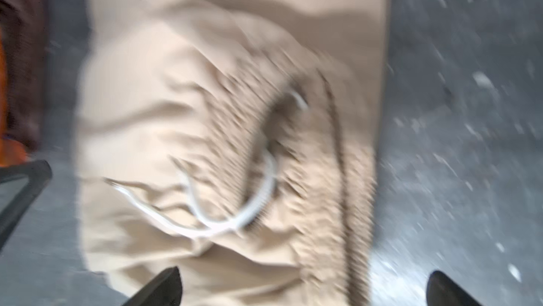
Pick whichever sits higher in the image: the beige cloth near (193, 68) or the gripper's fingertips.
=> The beige cloth near (193, 68).
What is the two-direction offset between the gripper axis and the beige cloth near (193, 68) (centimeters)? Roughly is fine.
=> Left 7 cm, then up 5 cm.
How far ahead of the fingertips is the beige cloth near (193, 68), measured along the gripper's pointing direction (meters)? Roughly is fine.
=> About 0.10 m.
